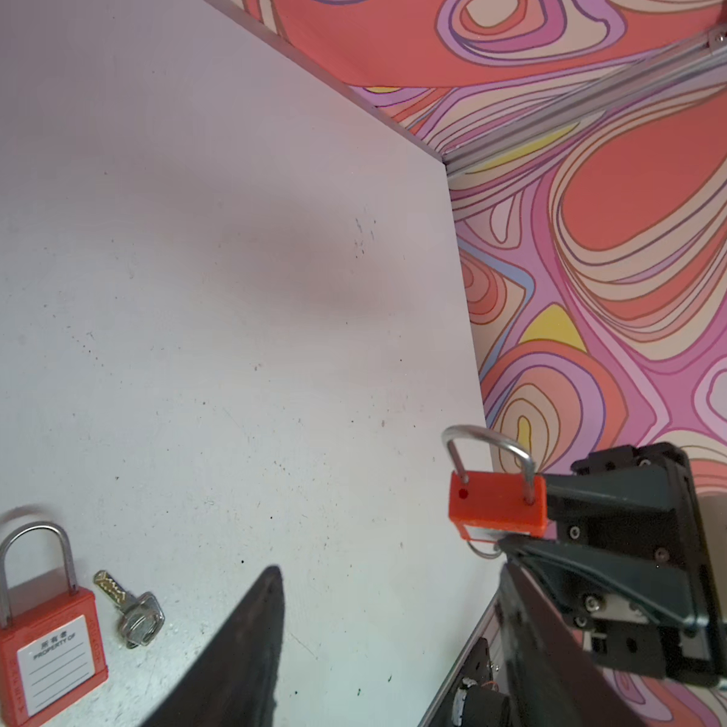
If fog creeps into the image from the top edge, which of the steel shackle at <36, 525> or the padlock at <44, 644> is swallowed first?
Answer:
The steel shackle
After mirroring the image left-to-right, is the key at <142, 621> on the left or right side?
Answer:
Right
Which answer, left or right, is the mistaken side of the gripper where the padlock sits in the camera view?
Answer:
Right
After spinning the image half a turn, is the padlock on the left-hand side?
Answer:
No
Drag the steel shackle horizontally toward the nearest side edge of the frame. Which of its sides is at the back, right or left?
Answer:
Right
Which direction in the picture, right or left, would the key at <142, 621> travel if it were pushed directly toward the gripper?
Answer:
Right
